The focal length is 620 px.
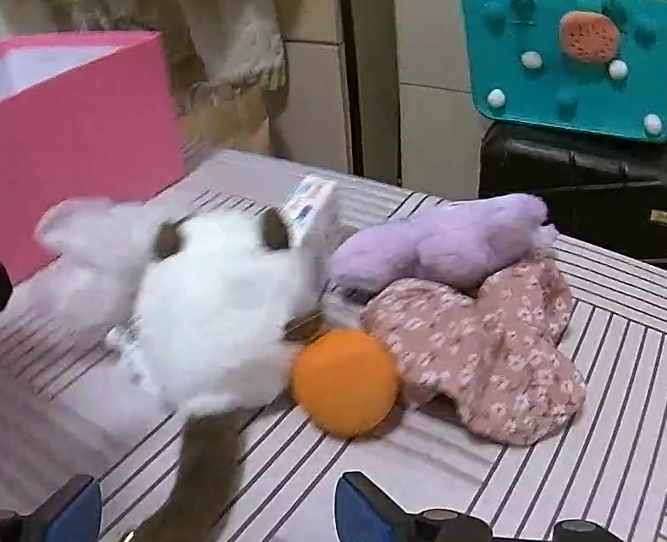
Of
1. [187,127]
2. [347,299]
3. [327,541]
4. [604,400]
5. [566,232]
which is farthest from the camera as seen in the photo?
[187,127]

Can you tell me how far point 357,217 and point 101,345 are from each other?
178 millimetres

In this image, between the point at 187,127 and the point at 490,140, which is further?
the point at 187,127

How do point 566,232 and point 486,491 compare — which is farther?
point 566,232

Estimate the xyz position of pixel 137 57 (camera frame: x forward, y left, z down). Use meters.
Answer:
(0.386, 0.123, -0.144)

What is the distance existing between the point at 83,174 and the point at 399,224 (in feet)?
0.670

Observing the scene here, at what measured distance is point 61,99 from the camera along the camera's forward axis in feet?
1.122

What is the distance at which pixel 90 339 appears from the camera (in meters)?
0.303

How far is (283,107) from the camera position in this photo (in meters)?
1.417

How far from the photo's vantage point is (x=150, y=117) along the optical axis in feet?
1.349

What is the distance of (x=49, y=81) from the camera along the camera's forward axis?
0.331 metres

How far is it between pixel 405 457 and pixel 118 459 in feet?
0.381

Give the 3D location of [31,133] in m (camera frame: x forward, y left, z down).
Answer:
(0.330, 0.170, -0.084)

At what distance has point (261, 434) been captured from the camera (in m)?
0.249

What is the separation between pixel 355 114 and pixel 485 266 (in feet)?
2.422

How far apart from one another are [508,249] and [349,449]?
0.107 metres

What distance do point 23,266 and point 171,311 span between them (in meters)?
0.169

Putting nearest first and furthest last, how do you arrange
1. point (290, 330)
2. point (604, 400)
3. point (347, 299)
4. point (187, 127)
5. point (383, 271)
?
1. point (290, 330)
2. point (604, 400)
3. point (383, 271)
4. point (347, 299)
5. point (187, 127)

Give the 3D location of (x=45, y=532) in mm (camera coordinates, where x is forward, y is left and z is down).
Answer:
(87, 45, 41)

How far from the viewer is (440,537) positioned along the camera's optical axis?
9.3 cm

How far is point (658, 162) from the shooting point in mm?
786

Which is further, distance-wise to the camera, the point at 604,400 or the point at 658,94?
the point at 658,94

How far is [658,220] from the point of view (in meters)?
0.786
